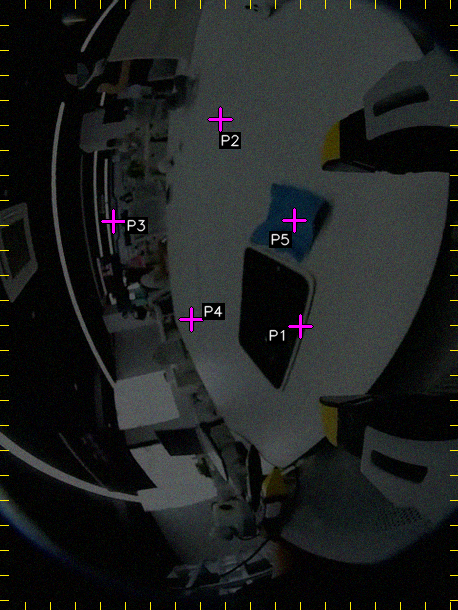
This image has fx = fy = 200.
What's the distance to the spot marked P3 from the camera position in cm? 498.3
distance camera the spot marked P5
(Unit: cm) 22.0
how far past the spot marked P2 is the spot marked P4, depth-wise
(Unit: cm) 59.5
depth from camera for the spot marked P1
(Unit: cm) 26.1
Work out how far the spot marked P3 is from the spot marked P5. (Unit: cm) 634.9
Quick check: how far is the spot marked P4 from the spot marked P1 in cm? 73.1
